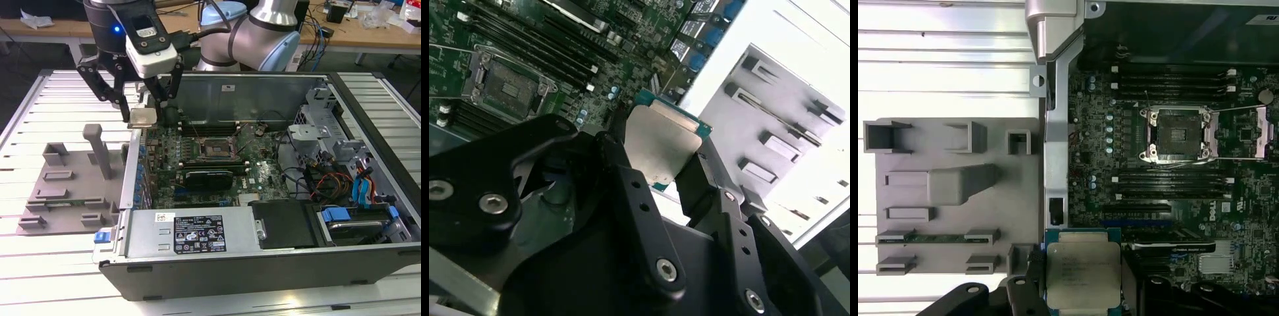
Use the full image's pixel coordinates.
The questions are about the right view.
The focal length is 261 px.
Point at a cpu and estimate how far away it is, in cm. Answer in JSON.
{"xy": [1083, 273], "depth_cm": 14.5}
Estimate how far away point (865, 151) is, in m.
0.299
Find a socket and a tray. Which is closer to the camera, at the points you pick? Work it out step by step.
Socket: pixel (1178, 135), depth ≈ 33.9 cm
Tray: pixel (957, 190), depth ≈ 20.6 cm
Compare the depths: 20.6 < 33.9
Closer to the camera: tray
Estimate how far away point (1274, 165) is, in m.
0.347
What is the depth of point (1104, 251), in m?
0.145
